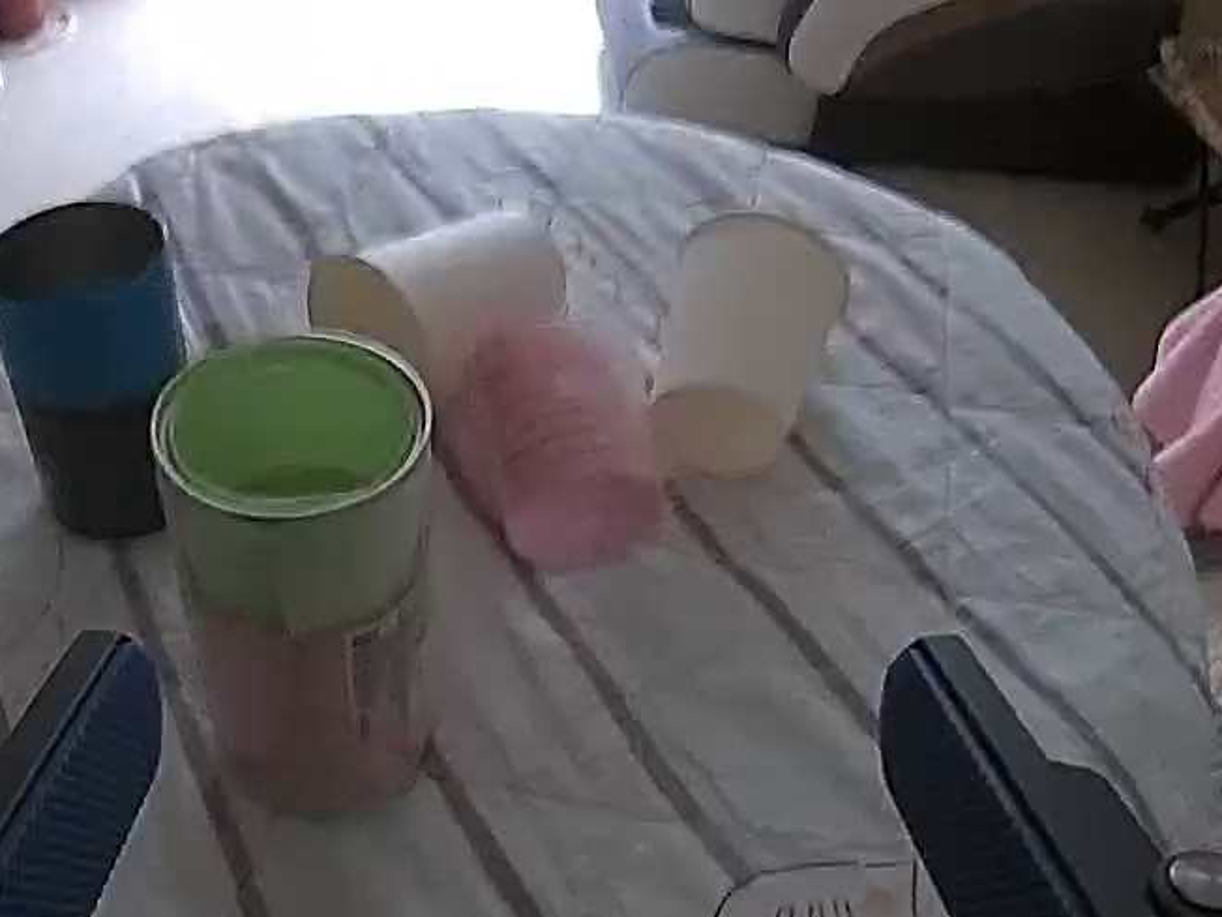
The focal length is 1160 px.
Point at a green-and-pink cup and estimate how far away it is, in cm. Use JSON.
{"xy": [308, 572], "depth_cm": 25.8}
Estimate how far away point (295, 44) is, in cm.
225.3
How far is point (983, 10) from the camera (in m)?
1.682
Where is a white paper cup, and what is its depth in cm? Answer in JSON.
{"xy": [445, 285], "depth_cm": 42.4}
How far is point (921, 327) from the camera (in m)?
0.501
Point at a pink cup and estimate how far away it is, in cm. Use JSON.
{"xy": [551, 445], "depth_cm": 37.5}
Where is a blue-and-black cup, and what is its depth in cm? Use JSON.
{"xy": [92, 389], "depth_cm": 35.6}
